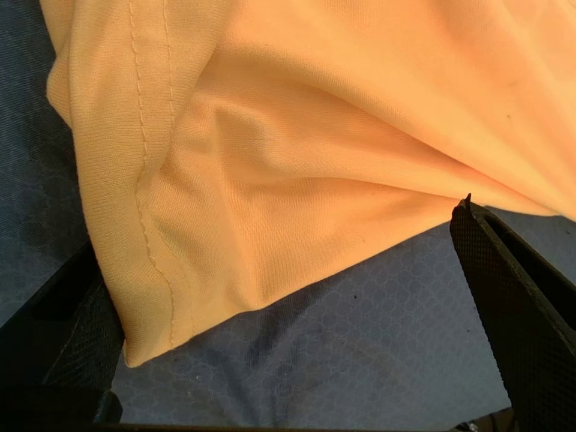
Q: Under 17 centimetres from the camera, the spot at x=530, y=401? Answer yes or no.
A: yes
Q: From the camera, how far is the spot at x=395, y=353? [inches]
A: I'd say 7.9 inches.
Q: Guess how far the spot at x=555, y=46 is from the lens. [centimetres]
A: Maybe 17.7 centimetres.
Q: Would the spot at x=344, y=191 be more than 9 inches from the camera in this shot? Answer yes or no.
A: no
